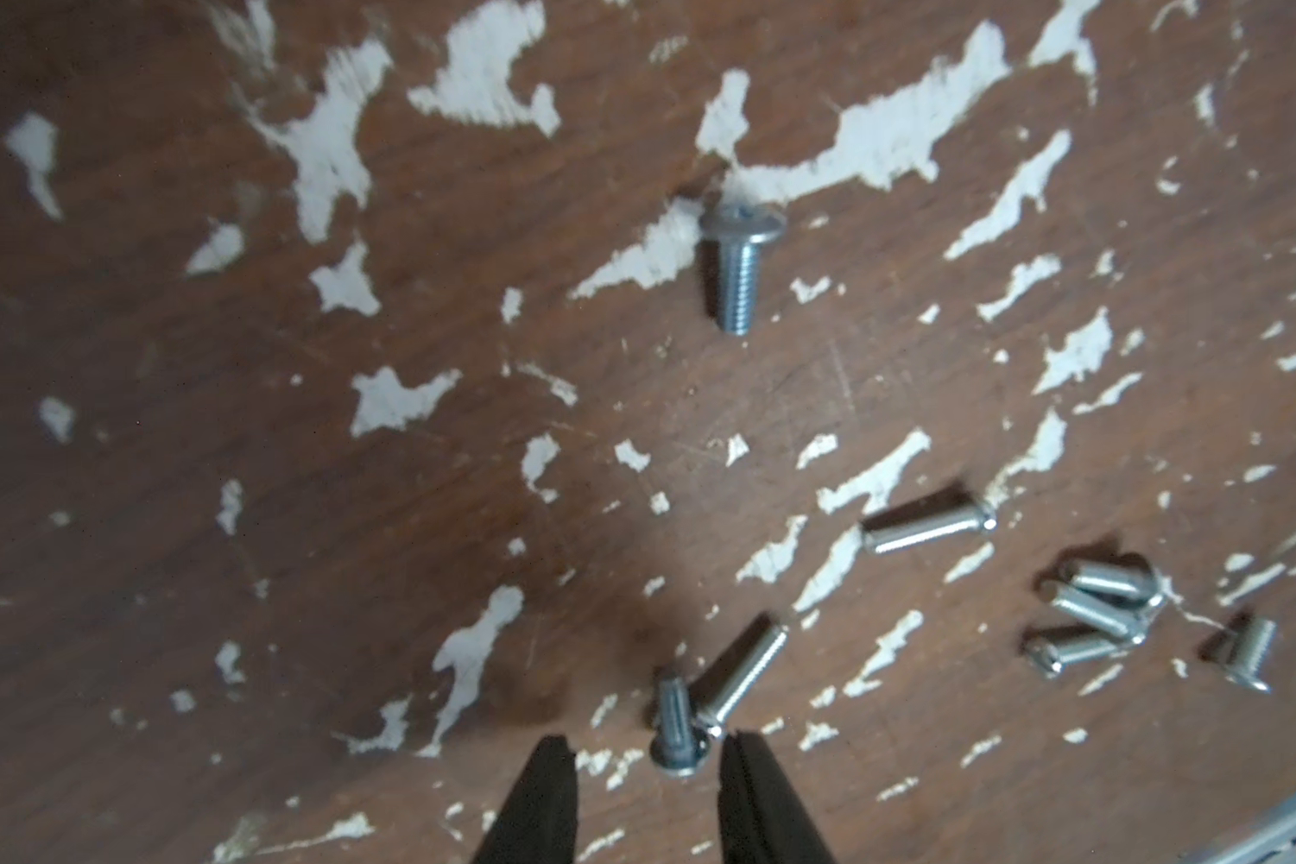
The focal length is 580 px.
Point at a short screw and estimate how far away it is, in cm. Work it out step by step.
Pixel: (976, 515)
Endpoints: (863, 539), (995, 512)
Apparent size = √((995 − 863)² + (539 − 512)²) = 135 px
Real size ≈ 2.4 cm
Depth = focal length × real size ÷ apparent size = 580 × 2.4 ÷ 135 = 10.3 cm
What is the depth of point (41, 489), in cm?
7.4
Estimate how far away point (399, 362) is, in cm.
7.8
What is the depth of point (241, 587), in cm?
8.4
